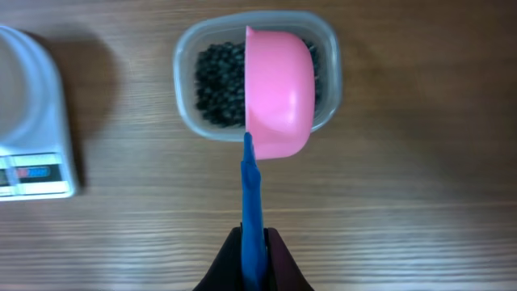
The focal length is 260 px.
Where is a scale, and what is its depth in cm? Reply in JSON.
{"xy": [36, 158], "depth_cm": 32.8}
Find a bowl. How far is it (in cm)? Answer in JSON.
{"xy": [221, 29], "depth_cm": 25.6}
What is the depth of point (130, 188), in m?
0.349
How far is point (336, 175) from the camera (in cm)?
33.1
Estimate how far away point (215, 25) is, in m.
0.249
